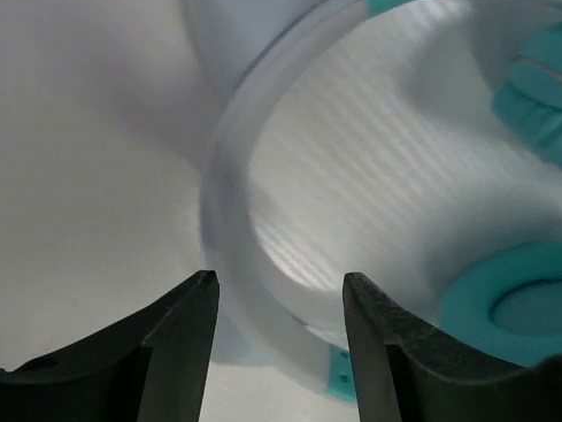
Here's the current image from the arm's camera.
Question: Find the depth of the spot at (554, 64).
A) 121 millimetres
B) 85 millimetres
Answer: A

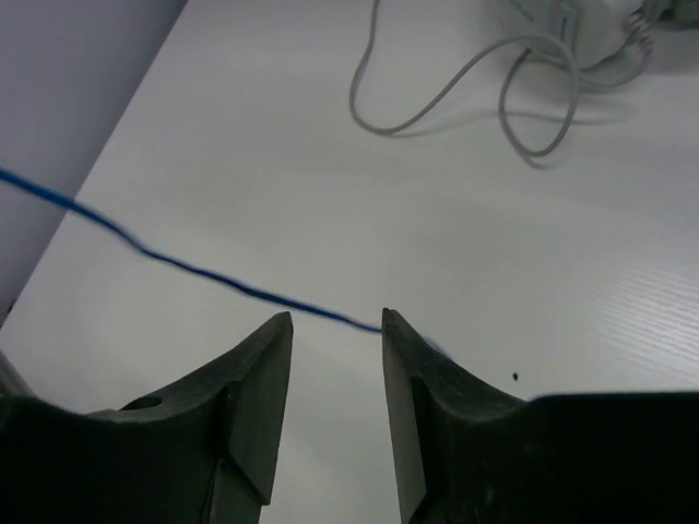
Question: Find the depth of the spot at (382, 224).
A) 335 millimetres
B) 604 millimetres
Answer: A

